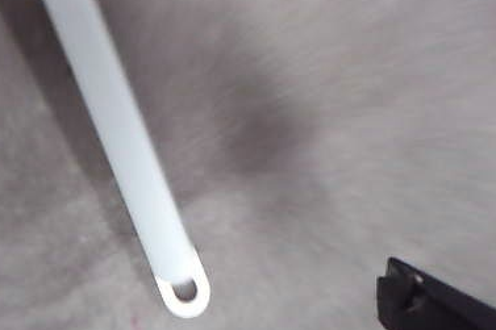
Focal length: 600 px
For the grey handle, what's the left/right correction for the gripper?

My estimate is 1.2 in left.

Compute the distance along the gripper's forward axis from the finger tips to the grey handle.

5.0 in more.

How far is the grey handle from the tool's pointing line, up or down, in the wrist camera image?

0.2 in up in the tool frame.

